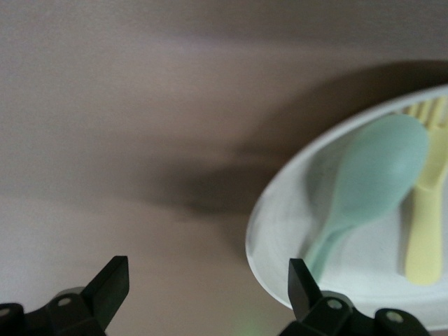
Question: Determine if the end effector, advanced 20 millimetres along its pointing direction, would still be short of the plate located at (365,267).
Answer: Yes.

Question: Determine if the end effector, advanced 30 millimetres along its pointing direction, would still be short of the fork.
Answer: No.

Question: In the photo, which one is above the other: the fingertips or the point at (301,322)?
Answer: The fingertips.

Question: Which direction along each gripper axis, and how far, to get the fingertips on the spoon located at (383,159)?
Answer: Right by 84 millimetres / up by 71 millimetres / back by 32 millimetres.

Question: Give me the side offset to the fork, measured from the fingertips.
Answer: Right by 143 millimetres.

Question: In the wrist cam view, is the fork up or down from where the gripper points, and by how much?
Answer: Up by 5 millimetres.

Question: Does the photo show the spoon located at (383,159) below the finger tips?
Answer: No.

